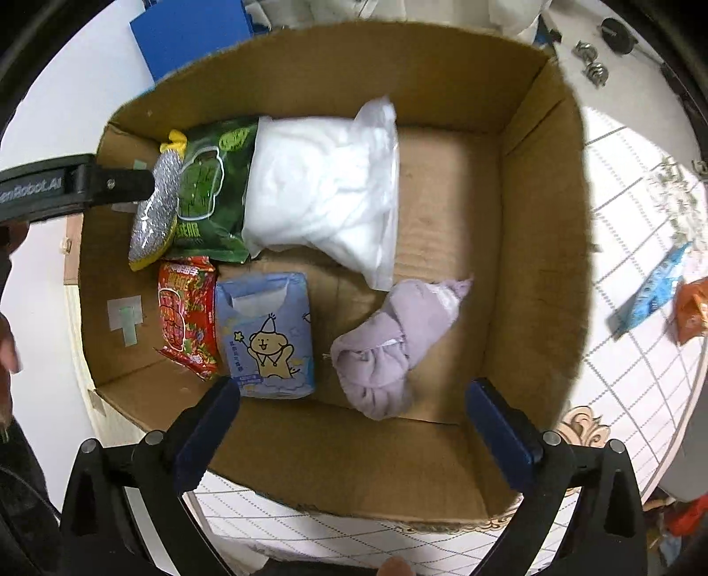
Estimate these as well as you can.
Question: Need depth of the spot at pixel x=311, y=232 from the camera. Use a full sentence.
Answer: The camera is separated from the spot at pixel x=311, y=232 by 6.1 in.

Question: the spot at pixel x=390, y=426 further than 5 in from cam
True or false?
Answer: true

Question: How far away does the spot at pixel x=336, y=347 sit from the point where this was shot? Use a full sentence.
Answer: From where the picture was taken, the spot at pixel x=336, y=347 is about 6.8 in away.

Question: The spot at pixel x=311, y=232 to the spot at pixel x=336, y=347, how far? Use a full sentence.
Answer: The actual distance between the spot at pixel x=311, y=232 and the spot at pixel x=336, y=347 is close to 2.9 in.

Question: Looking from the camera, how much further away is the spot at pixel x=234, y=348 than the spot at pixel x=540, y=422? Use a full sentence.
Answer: Depth-wise, the spot at pixel x=234, y=348 exceeds the spot at pixel x=540, y=422 by 3.8 in.

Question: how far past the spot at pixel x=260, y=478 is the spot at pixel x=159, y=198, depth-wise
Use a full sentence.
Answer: The depth gap between the spot at pixel x=260, y=478 and the farther spot at pixel x=159, y=198 is 2.3 in.

